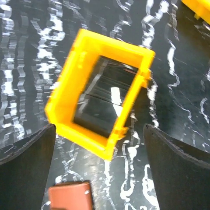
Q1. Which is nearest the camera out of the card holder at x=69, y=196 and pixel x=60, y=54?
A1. card holder at x=69, y=196

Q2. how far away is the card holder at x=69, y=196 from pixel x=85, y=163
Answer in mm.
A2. 65

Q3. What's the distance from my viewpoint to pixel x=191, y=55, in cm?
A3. 29.6

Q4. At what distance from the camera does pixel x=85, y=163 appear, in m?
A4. 0.324

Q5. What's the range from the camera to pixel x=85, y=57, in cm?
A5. 29.3

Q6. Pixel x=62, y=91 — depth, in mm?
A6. 273

